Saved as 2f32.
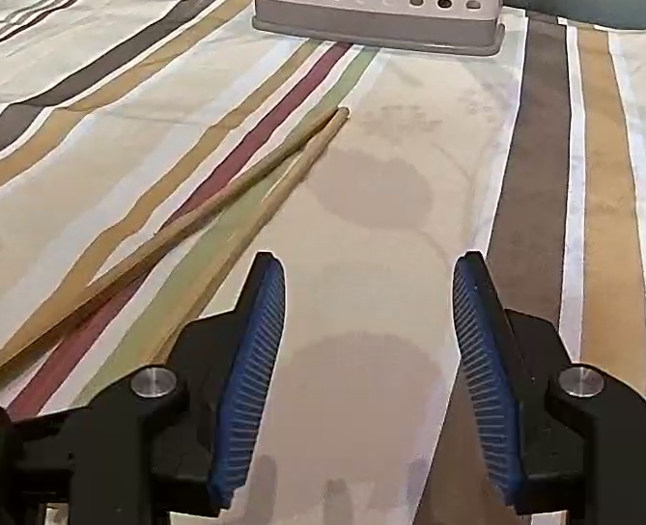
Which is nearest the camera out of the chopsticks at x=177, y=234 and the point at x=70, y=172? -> The chopsticks at x=177, y=234 sits closer.
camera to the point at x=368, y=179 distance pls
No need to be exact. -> Its depth is about 27 cm.
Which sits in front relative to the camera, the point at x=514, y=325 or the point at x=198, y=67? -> It's the point at x=514, y=325.
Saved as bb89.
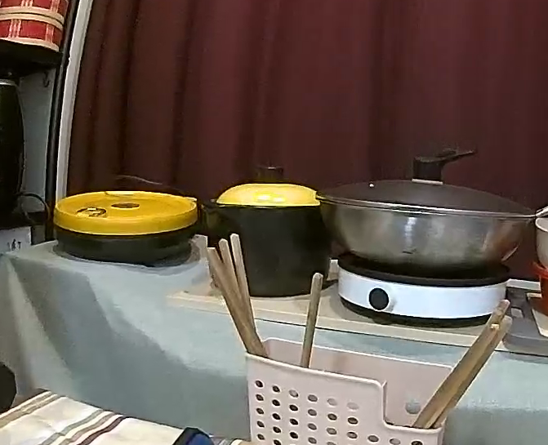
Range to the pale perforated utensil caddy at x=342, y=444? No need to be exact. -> I'd say 41 cm.
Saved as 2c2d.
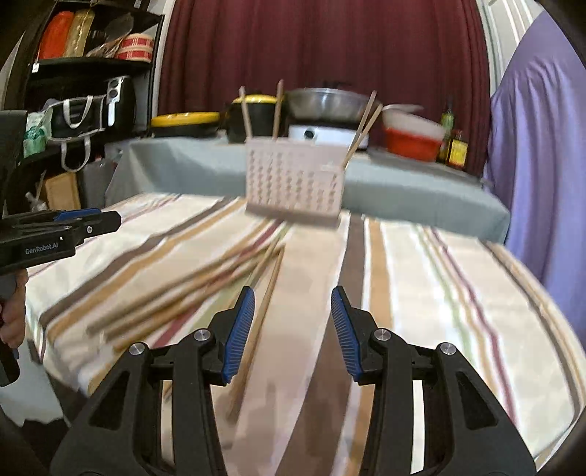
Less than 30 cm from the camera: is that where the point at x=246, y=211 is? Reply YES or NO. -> NO
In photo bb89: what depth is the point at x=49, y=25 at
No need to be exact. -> Close to 113 cm.
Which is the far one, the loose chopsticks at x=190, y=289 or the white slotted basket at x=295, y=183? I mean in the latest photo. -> The white slotted basket is more distant.
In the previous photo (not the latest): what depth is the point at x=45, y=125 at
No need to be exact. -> 123 cm.
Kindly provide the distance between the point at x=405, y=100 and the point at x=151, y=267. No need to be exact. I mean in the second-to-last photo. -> My estimate is 63 cm.
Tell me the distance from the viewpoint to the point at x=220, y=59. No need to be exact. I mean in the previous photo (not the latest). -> About 123 cm from the camera.
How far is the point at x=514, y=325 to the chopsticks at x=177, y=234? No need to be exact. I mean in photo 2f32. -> I'd say 17 cm.
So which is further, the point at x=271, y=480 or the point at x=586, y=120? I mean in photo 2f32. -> The farther one is the point at x=586, y=120.
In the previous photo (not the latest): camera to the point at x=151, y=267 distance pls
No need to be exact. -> About 91 cm from the camera.
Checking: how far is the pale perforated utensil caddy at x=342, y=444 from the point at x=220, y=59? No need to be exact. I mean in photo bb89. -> About 104 cm, straight-line.
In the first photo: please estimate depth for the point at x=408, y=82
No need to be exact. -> Roughly 34 cm from the viewpoint.
